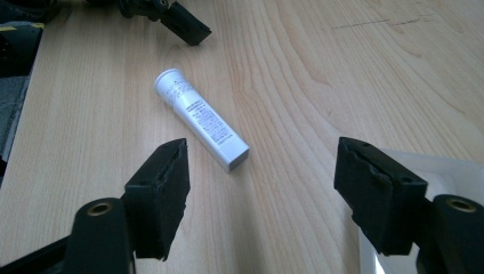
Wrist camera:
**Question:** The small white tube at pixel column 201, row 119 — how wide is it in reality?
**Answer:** 21 mm

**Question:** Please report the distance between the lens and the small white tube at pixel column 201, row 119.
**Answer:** 173 mm

